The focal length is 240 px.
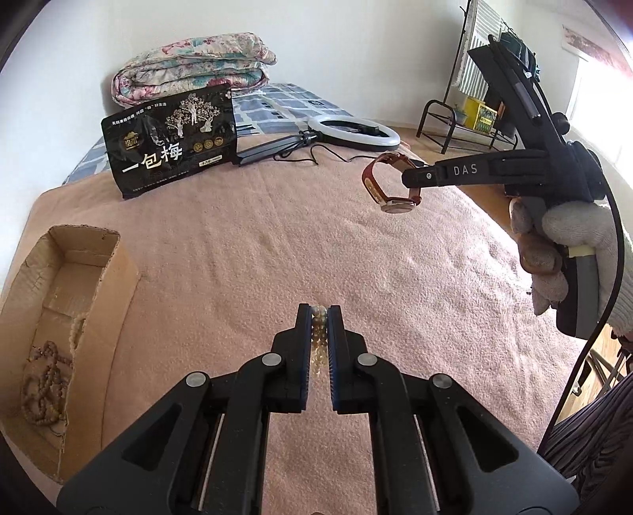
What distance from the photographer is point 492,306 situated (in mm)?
257

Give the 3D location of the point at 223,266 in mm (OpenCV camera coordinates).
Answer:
(-103, 19, 254)

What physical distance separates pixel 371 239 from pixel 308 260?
0.299 feet

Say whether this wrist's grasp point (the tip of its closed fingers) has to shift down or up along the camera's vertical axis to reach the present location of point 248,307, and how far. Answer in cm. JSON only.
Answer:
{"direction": "down", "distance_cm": 2.0}

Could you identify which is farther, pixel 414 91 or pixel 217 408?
pixel 414 91

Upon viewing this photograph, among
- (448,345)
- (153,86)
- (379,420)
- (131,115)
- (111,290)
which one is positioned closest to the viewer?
(379,420)

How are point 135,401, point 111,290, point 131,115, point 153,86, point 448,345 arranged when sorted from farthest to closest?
point 153,86, point 131,115, point 448,345, point 111,290, point 135,401

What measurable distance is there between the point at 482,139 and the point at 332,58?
2.02 meters

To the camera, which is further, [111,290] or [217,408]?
[111,290]

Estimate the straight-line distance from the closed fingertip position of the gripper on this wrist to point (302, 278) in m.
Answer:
0.13

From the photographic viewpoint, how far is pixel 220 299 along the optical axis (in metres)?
0.23

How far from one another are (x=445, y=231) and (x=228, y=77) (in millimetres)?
1047

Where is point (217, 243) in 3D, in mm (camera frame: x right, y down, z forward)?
(-120, -8, 276)

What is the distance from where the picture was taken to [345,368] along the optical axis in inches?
3.01

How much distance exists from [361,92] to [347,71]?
0.672 feet

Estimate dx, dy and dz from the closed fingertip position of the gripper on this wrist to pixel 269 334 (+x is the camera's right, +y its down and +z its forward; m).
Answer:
(-0.043, 0.042, 0.078)

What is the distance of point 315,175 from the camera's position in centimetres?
41.6

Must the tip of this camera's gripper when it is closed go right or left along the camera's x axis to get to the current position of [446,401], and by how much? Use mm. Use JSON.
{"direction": "right", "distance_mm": 37}

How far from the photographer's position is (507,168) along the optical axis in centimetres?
9.9

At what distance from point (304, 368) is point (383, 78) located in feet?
6.78

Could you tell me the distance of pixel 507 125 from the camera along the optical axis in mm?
1645

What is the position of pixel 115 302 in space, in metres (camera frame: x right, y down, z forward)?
(-0.191, 0.050, 0.168)

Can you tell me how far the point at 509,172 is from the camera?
9.9 cm

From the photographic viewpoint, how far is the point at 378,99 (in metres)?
1.65

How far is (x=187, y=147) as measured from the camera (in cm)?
34.8

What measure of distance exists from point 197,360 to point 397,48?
214.9 cm

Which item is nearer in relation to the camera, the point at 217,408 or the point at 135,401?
the point at 217,408
